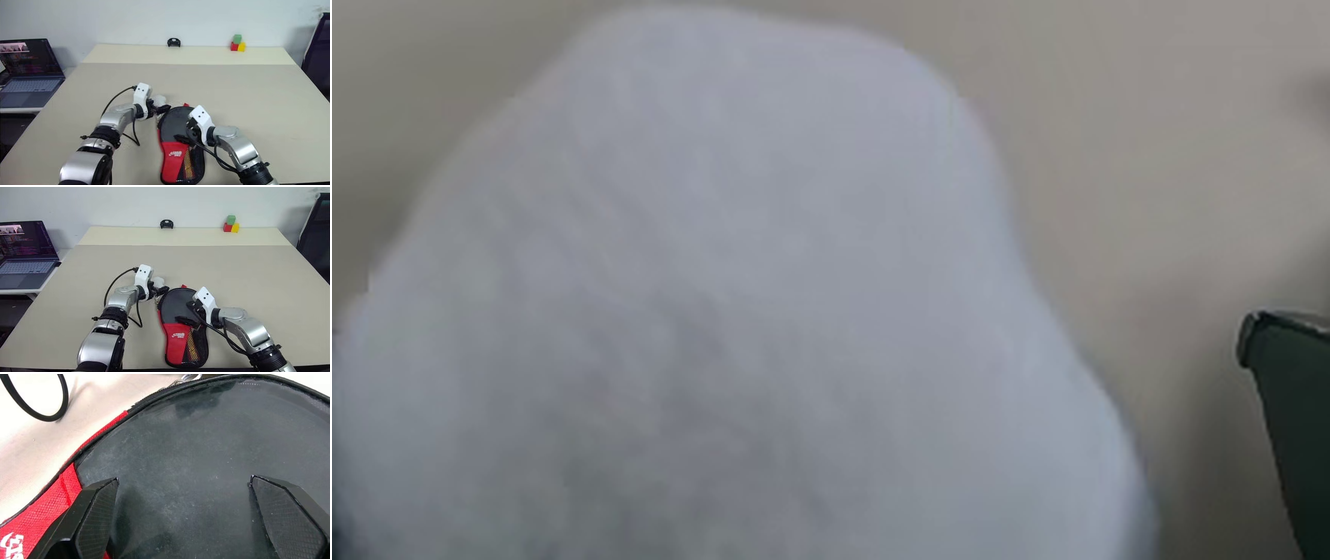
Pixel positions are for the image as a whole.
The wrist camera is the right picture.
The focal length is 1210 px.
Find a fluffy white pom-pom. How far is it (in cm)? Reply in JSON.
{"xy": [744, 430], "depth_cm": 6.9}
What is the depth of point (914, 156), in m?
0.081
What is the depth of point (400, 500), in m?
0.069
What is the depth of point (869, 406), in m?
0.071
